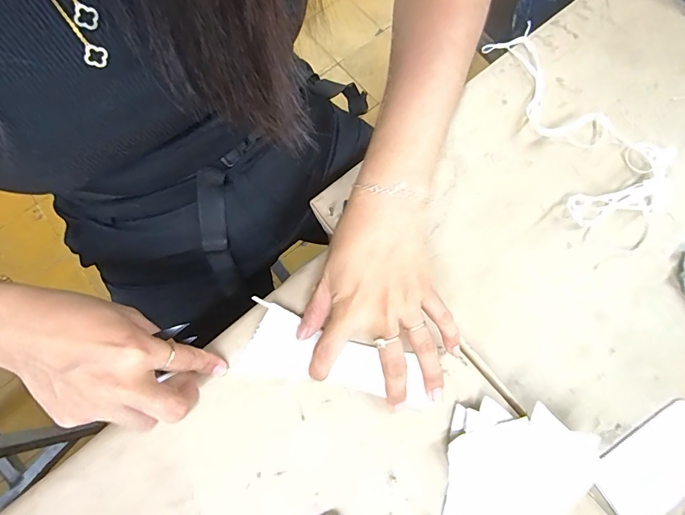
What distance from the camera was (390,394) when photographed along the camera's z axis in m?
0.31

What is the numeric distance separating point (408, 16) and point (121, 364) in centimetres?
31.3

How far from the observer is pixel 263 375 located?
1.099 feet

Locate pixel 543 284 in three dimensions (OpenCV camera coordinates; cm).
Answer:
(18.6, 2.4, 38.5)

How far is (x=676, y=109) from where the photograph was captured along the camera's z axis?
0.42 meters

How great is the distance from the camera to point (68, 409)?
0.26 m

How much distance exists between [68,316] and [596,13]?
0.59 m

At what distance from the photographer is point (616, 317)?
377mm

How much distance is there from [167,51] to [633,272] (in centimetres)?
42.2

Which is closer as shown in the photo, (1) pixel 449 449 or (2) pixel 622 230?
(1) pixel 449 449

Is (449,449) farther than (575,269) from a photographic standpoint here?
No

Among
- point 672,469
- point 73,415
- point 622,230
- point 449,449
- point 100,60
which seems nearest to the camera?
point 100,60

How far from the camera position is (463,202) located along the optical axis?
401 millimetres

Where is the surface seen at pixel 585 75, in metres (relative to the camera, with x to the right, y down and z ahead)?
(0.259, -0.196, 0.433)

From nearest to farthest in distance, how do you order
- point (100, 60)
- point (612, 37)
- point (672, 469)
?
1. point (100, 60)
2. point (672, 469)
3. point (612, 37)

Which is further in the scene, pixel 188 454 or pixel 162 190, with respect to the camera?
pixel 162 190

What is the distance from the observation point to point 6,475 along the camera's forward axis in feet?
2.95

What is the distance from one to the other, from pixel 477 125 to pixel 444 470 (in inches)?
12.72

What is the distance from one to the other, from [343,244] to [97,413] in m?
0.20

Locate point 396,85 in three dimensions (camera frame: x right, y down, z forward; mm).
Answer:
(39, -126, 292)

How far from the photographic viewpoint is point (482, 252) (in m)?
0.39

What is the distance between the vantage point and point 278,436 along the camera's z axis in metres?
0.33

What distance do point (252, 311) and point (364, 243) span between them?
12.3 cm
